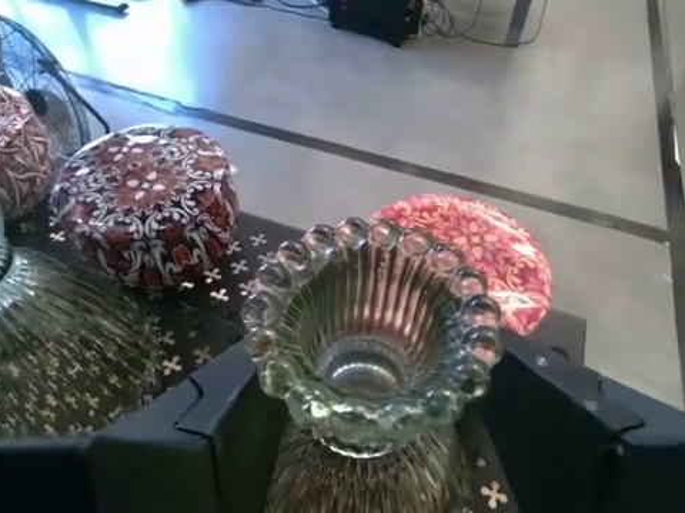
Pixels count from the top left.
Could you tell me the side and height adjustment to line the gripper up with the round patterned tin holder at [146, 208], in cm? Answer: Left: 8 centimetres, up: 2 centimetres
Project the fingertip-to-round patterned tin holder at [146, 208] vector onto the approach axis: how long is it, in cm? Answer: 5 centimetres
